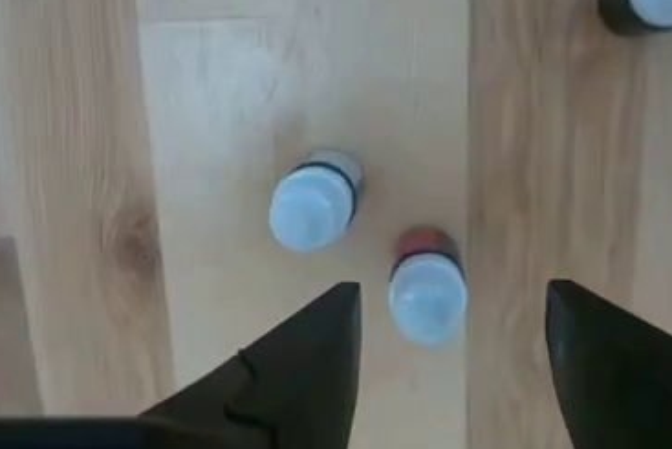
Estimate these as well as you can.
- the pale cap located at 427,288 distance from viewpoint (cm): 12.9
